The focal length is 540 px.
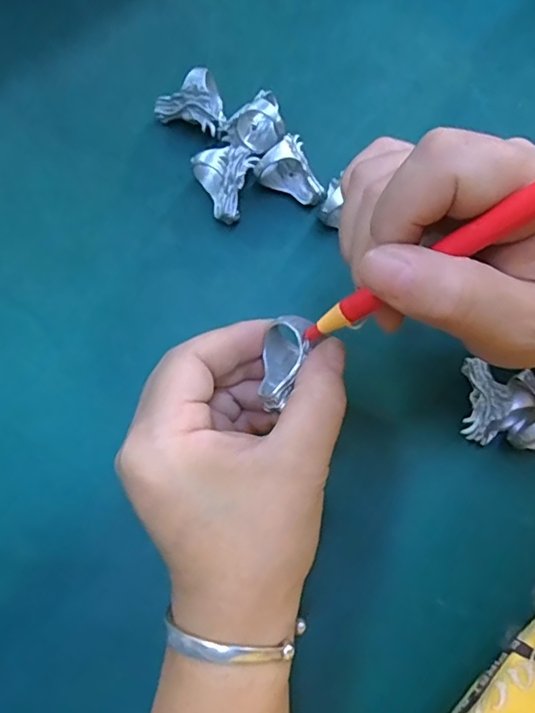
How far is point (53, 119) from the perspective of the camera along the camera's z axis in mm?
316

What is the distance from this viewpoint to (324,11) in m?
0.34

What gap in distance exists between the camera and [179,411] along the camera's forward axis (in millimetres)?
180

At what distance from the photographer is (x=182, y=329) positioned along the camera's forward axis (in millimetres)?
278

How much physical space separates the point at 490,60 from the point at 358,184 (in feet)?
0.69

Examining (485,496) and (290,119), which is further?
(290,119)

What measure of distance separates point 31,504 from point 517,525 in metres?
0.23

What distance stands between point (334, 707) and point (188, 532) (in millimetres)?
116

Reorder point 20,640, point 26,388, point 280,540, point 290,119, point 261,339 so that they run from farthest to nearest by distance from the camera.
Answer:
point 290,119, point 26,388, point 20,640, point 261,339, point 280,540

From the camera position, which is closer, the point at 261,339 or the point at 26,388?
the point at 261,339

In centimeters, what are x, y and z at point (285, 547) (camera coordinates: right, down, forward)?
(0.6, 6.3, 17.6)

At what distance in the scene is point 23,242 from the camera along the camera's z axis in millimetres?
293

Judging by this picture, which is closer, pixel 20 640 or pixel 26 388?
pixel 20 640

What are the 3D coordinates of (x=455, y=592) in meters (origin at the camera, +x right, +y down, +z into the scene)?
(0.087, 0.109, 0.247)

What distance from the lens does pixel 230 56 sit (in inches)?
12.77

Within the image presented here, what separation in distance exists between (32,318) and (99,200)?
7.6 centimetres

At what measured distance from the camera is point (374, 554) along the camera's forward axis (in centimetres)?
24.3

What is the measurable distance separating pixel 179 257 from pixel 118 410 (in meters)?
0.09

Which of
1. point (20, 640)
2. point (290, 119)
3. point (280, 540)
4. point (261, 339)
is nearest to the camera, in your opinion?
point (280, 540)

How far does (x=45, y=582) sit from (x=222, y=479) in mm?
127

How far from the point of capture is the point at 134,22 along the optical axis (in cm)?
33.3

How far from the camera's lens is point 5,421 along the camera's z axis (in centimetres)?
26.8

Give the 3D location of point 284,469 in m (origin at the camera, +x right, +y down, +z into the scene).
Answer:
(0.006, 0.038, 0.178)
